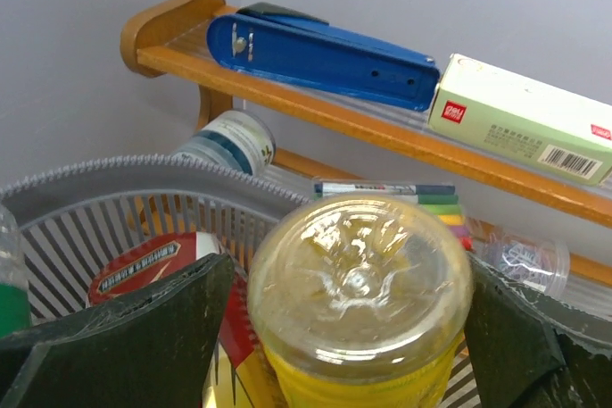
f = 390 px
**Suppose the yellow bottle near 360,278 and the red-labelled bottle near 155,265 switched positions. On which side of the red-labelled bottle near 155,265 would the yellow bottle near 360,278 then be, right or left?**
left

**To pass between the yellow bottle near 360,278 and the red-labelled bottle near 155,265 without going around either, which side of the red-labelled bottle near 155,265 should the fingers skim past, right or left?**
right

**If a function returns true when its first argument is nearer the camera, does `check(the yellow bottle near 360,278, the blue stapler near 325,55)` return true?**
yes

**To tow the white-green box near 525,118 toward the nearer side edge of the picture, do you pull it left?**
no

